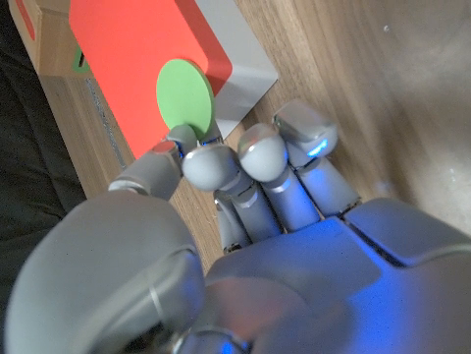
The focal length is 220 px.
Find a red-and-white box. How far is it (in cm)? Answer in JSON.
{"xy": [137, 59], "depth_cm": 16.5}
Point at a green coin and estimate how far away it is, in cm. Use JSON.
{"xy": [183, 93], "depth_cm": 12.3}
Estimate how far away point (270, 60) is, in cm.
18.1
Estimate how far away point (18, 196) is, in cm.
49.1
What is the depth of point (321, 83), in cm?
16.2
